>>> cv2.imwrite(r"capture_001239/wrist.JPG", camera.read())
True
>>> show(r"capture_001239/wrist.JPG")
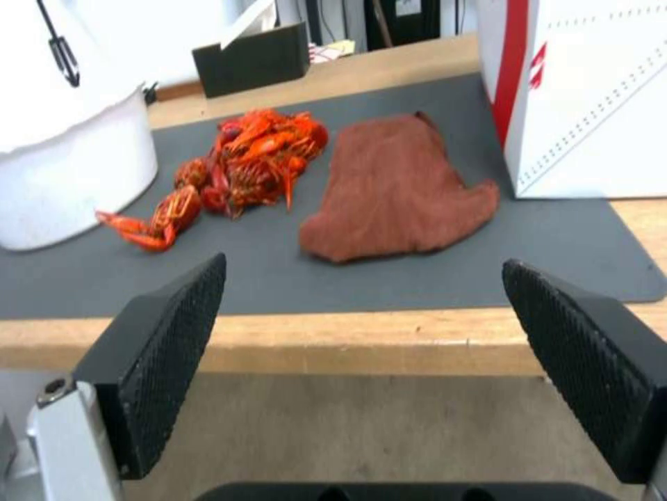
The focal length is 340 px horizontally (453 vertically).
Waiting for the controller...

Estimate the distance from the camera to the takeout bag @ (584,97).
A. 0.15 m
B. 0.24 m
B
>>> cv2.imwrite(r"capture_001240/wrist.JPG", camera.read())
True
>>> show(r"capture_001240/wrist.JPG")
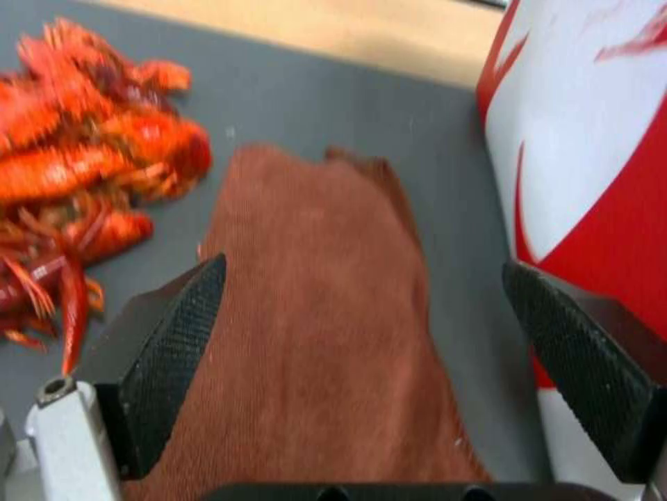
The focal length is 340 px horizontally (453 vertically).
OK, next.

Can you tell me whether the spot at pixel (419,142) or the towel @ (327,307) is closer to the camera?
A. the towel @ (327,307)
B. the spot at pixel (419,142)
A
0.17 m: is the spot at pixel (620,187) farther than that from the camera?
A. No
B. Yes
A
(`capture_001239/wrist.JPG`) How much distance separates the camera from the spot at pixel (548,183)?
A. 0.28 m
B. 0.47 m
A
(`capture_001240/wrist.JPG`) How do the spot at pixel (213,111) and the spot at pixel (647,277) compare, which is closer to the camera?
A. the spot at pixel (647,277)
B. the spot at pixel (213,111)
A
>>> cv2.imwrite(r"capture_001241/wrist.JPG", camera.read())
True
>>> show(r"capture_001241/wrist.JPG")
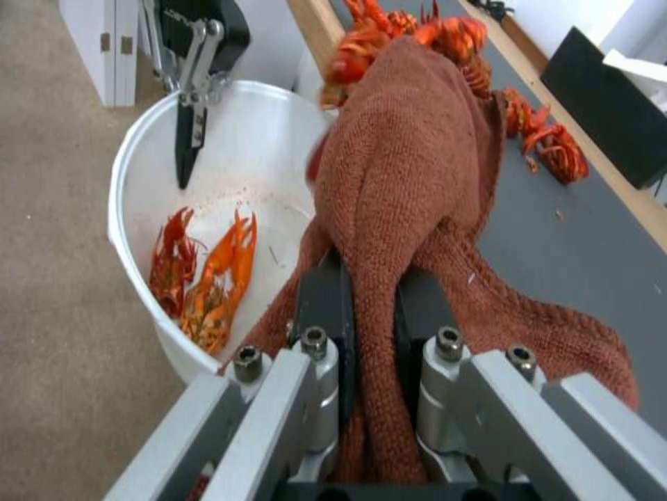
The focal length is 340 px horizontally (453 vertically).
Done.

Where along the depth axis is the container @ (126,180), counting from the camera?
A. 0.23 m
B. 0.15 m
A
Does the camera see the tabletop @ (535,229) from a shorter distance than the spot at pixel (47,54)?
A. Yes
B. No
A
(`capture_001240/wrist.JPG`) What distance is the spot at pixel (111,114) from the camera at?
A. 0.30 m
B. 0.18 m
B
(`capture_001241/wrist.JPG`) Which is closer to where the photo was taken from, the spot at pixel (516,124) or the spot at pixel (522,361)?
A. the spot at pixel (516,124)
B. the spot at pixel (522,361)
B
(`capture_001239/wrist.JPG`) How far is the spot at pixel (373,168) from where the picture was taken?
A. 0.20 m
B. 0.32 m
B
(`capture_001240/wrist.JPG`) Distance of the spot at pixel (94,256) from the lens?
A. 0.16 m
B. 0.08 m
A
